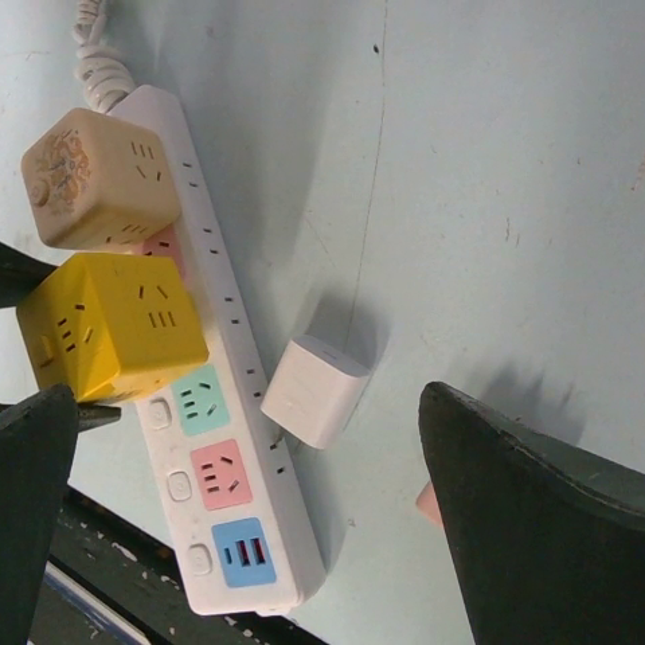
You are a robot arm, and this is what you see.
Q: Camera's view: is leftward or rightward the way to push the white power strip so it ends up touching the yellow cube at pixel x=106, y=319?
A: leftward
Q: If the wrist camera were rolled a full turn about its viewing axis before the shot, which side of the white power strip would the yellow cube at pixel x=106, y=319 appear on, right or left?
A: left
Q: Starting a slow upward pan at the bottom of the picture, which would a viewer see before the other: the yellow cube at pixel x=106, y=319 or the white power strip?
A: the white power strip
